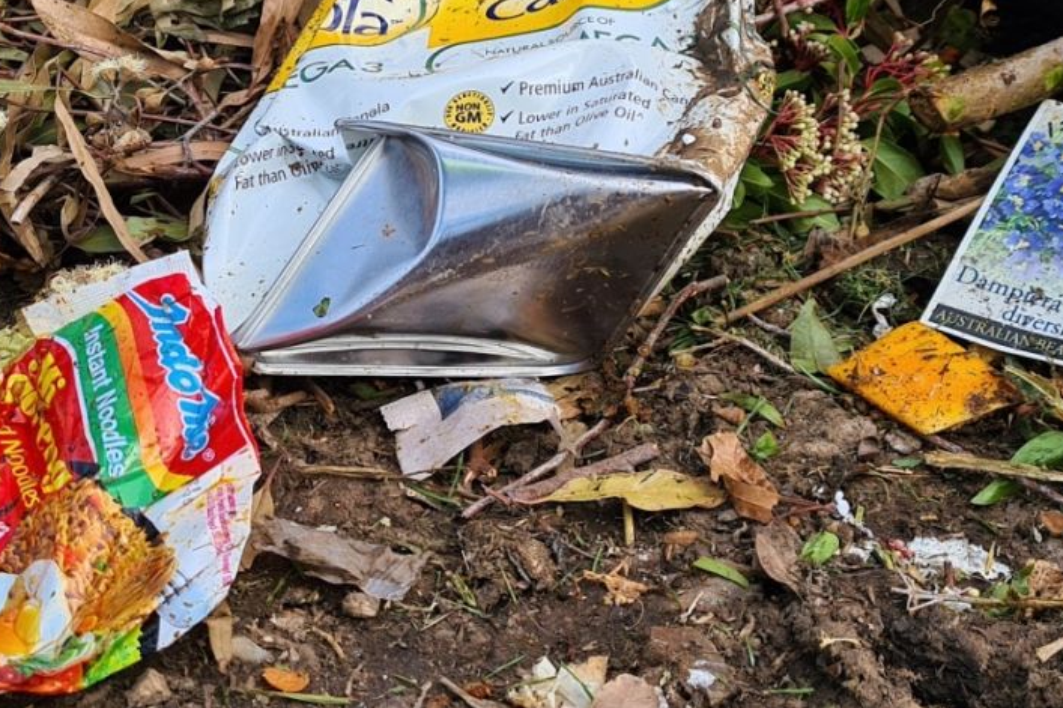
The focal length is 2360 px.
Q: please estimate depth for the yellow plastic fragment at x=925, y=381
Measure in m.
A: 0.687 m
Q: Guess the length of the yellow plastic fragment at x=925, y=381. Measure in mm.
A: 56 mm
